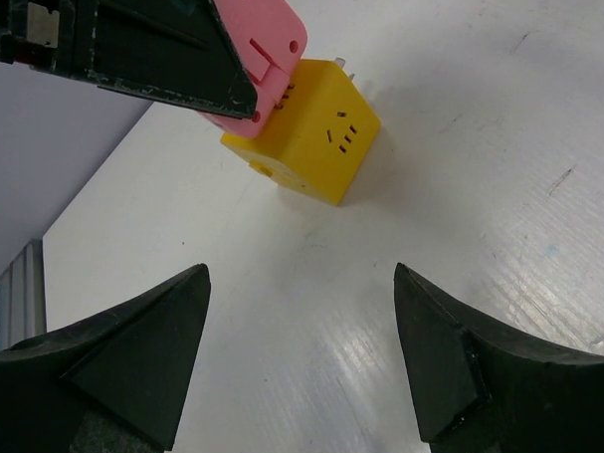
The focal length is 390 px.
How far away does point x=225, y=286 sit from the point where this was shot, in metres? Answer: 0.267 m
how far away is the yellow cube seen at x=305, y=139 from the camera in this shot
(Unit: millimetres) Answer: 199 mm
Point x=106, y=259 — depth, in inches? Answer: 14.7 in
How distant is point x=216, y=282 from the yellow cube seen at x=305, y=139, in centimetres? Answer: 12.8 cm
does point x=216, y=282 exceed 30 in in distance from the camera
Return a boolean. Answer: false
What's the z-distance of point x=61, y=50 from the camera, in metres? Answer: 0.118 m
